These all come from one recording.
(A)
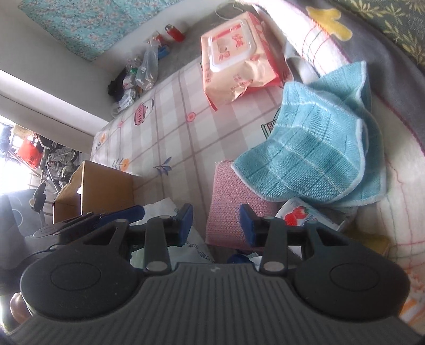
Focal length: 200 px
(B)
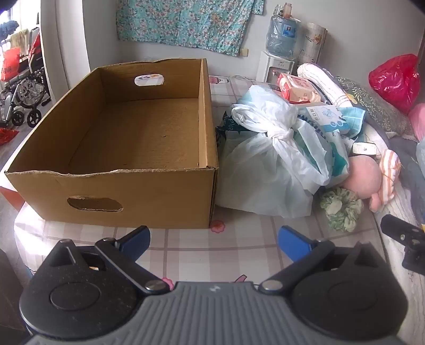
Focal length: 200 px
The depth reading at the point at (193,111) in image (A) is 14.6 in.
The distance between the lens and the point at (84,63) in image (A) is 60.4 in.
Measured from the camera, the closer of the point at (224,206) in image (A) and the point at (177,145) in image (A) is the point at (224,206) in image (A).
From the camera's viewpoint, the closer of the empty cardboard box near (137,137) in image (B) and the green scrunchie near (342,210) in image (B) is the green scrunchie.
